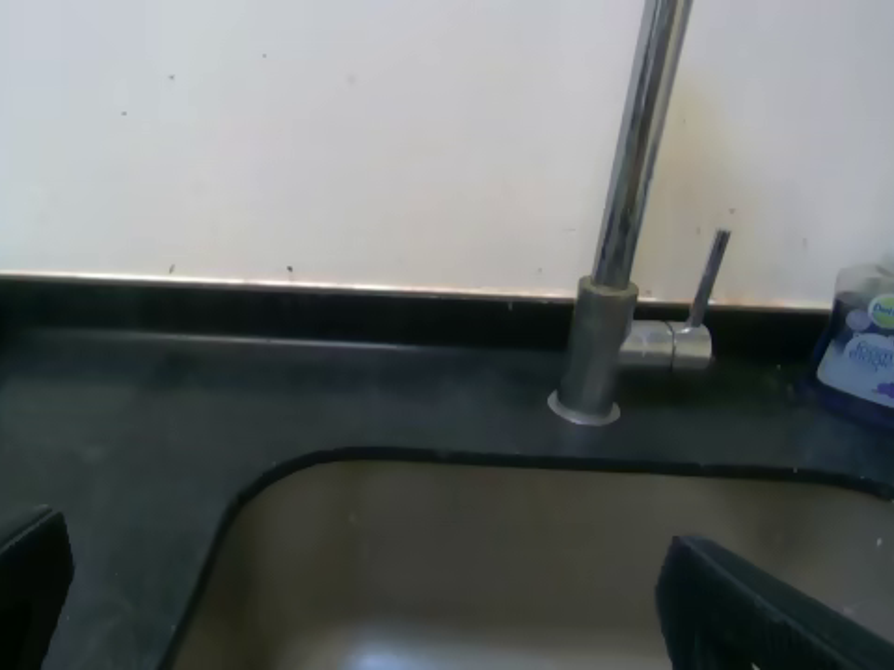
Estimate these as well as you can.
Prompt: After going 10 centimetres forward, am I still short of the faucet located at (613, 341)? Yes or no?
Response: Yes.

Prompt: The faucet located at (613, 341), relative to the gripper: left side or right side?
Response: Right.

